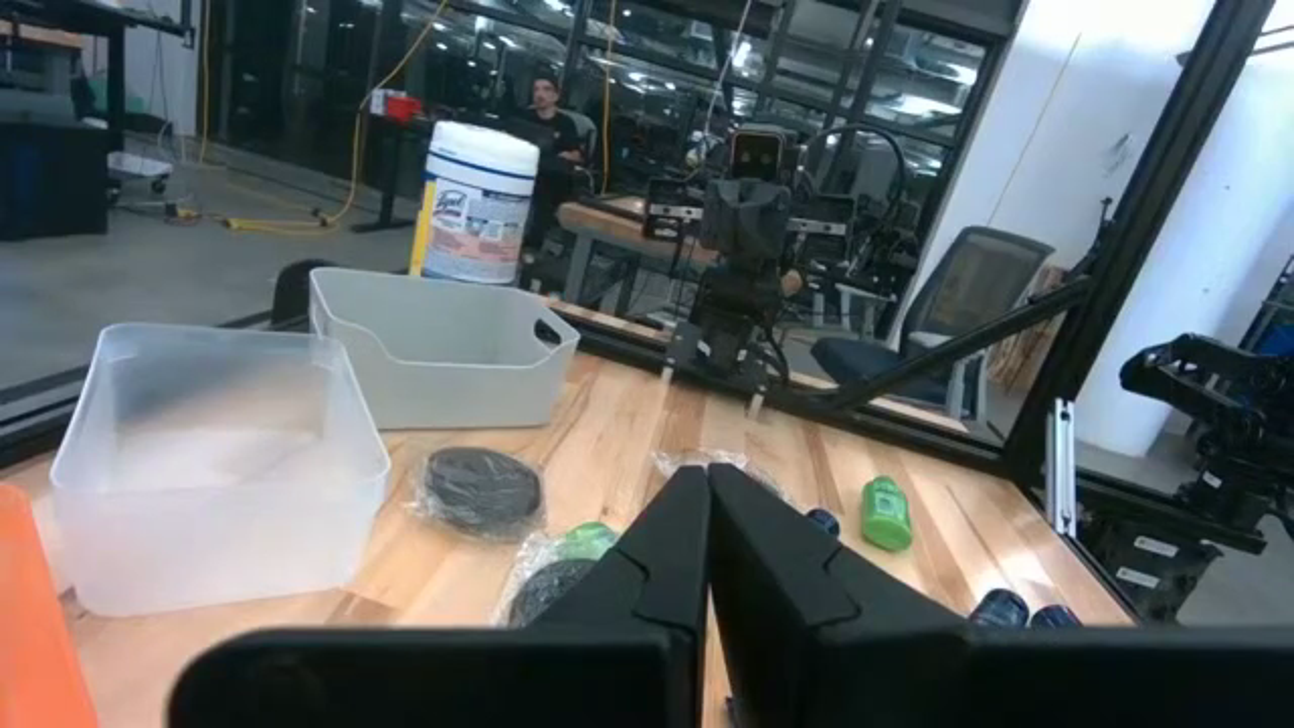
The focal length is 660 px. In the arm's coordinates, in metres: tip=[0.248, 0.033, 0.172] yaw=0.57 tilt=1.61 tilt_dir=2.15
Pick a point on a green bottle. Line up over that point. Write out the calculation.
Green bottle: at (886, 524)
Going straight down, the gripper lands: below the image
Gap right in the image: about 0.224 m
Gap up in the image: about 0.351 m
Image right, in the arm's axes = (cos(yaw), sin(yaw)) = (cos(0.57), sin(0.57)) = (0.842, 0.540)
Image up, in the arm's axes = (-sin(yaw), cos(yaw)) = (-0.540, 0.842)
Move = gap right * image right + gap up * image up = 0.224 * (0.842, 0.540) + 0.351 * (-0.540, 0.842) = (-0.001, 0.417) m
New position = tip + move = (0.248, 0.033) + (-0.001, 0.417) = (0.247, 0.450) m
Distance to move = sqrt((-0.001)^2 + 0.417^2) = 0.417 m
Lined up to begin with (within 0.02 m)? 0.417 >= 0.02, so no
